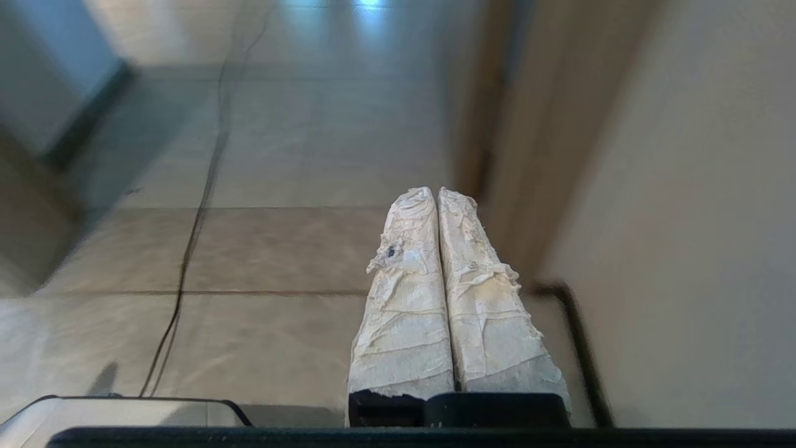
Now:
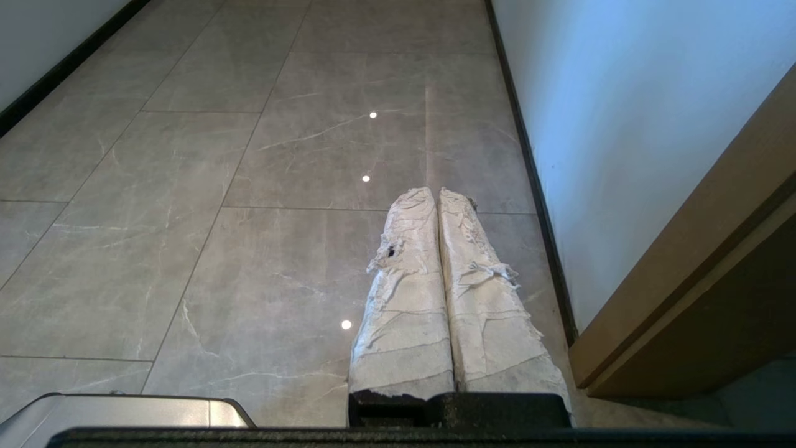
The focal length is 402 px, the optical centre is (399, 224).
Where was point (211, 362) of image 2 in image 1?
[91, 373]
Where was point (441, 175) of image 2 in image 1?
[318, 160]
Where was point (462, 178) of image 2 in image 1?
[339, 160]
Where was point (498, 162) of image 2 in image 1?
[372, 142]
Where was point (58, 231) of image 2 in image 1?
out of view
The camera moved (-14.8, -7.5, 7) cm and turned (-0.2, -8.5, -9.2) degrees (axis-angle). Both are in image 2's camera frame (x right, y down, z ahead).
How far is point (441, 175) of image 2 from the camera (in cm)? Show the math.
Same point in image 1: (318, 160)
Lens distortion: small
With the camera's turn undone = (318, 160) rotated by (0.2, 8.5, 9.2) degrees = (390, 152)
Parallax in x = 390 − 441 = -51 px
Pixels from centre = 390 − 399 = -9 px
Depth = (focal length × move right − pixels from centre × move ahead) ÷ parallax = (402 × (-14.8) − (-9) × 7) ÷ (-51) = (-5949.6 − (-63)) ÷ (-51) = -5886.6 ÷ (-51) = 115.4 cm
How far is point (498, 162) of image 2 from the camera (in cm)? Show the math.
Same point in image 1: (372, 142)
Lens distortion: small
With the camera's turn undone = (372, 142) rotated by (0.2, 8.5, 9.2) degrees = (445, 142)
Parallax in x = 445 − 498 = -53 px
Pixels from centre = 445 − 399 = 46 px
Depth = (focal length × move right − pixels from centre × move ahead) ÷ parallax = (402 × (-14.8) − 46 × 7) ÷ (-53) = (-5949.6 − 322) ÷ (-53) = -6271.6 ÷ (-53) = 118.3 cm
